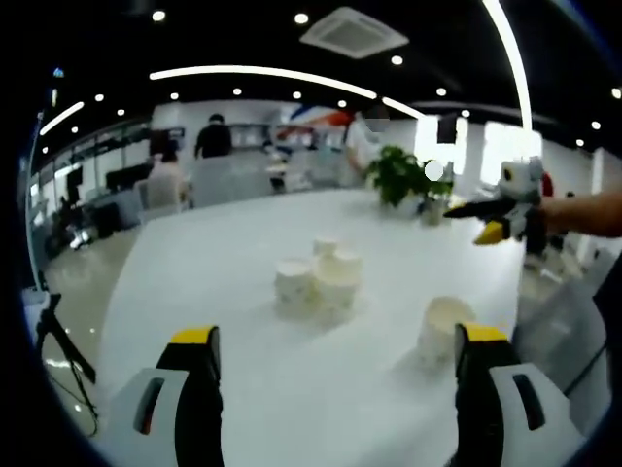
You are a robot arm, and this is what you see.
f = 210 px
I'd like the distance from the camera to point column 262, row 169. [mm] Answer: Estimated at 1101 millimeters.
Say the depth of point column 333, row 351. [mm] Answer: Roughly 266 millimeters from the viewpoint.
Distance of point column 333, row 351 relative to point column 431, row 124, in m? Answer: I get 6.319 meters.
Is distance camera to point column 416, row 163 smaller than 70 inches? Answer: yes
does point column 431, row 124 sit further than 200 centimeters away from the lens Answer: yes
